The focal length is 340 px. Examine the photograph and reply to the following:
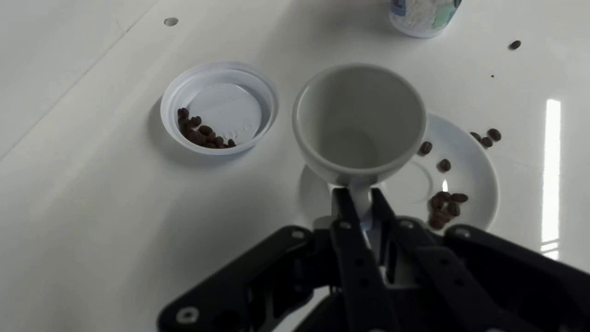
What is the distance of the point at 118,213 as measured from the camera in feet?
0.791

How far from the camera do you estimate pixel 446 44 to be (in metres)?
0.334

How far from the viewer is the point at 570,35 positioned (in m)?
0.342

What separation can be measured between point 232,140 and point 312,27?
15.9 centimetres

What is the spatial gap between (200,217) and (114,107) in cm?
13.3

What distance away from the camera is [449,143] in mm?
262

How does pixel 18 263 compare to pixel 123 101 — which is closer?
pixel 18 263

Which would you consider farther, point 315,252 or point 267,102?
point 267,102

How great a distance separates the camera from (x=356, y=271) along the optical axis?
0.094 m

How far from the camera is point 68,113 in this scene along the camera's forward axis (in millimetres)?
286

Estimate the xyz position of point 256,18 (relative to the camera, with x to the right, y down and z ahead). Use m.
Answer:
(-0.042, -0.155, 0.349)

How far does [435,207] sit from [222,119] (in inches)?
7.04

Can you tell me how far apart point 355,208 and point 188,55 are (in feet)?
0.829

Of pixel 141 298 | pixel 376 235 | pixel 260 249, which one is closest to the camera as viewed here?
pixel 260 249

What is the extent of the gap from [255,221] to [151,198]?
0.079m

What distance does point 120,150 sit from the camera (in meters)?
0.268

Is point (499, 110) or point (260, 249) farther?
point (499, 110)

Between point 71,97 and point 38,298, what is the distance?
0.169 metres

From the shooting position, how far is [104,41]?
313mm

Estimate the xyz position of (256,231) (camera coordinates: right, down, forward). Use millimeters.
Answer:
(-29, 44, 235)

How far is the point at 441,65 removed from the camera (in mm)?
318

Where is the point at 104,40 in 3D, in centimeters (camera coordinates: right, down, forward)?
(-17.9, -11.9, 31.4)

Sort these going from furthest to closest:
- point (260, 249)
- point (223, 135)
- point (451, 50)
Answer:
point (451, 50) → point (223, 135) → point (260, 249)
